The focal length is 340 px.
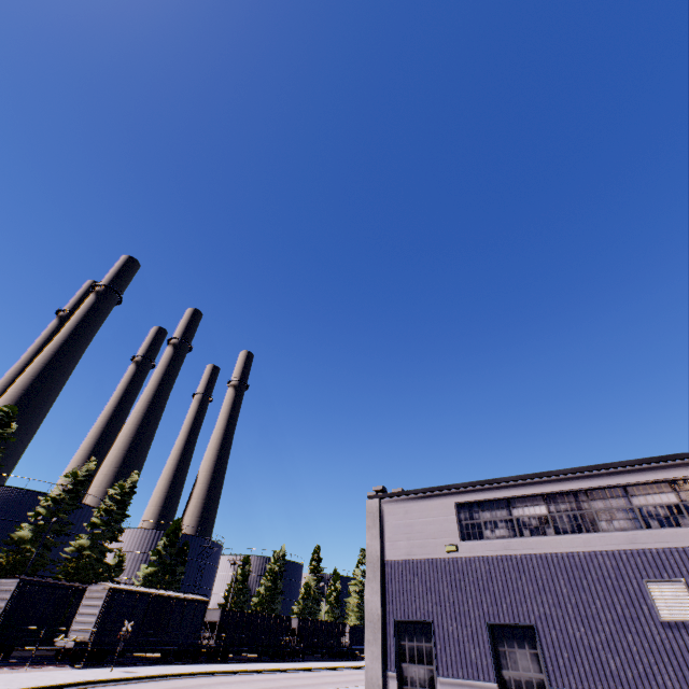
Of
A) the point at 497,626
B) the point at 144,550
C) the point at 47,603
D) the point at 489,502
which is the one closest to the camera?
the point at 497,626

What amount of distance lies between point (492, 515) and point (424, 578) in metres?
3.69

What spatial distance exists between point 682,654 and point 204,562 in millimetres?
59313

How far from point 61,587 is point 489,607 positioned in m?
35.0

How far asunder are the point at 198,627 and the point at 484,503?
35.2 metres

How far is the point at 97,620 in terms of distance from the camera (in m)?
27.0

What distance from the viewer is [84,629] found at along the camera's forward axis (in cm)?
2562

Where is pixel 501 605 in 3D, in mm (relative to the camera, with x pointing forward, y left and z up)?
(12000, -5456, -9094)

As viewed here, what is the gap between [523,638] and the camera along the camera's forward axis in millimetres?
11336

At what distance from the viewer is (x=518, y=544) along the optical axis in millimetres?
12742

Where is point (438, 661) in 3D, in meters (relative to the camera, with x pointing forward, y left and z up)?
(12.02, -3.29, -11.06)

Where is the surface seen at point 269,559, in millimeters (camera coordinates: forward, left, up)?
(65625, 14253, -40913)

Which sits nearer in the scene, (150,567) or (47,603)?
(47,603)

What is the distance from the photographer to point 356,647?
174 ft

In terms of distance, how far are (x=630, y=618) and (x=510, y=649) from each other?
374 centimetres

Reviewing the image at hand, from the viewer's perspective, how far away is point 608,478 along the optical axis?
40.9ft

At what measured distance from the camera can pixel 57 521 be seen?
3259 cm

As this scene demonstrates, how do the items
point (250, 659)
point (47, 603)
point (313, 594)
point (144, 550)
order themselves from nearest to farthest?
point (47, 603)
point (250, 659)
point (144, 550)
point (313, 594)

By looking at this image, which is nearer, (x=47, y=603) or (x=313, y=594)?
(x=47, y=603)

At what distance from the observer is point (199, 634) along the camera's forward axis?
110 feet

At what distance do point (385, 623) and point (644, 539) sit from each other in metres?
9.58

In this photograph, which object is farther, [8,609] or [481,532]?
[8,609]

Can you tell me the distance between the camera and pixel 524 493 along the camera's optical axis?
44.5 feet
